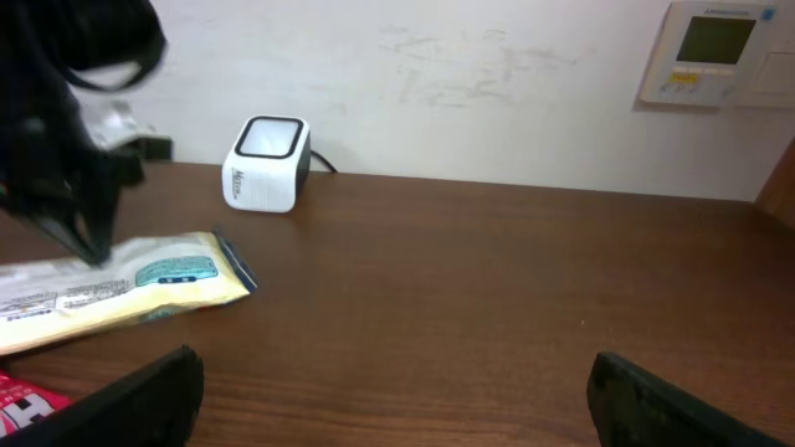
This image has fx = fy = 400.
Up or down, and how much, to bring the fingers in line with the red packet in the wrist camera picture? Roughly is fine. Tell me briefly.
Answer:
Target offset 0.13 m down.
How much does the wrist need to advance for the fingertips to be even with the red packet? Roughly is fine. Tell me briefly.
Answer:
Something like 0.10 m.
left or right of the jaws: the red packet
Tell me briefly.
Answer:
From what I can see, left.
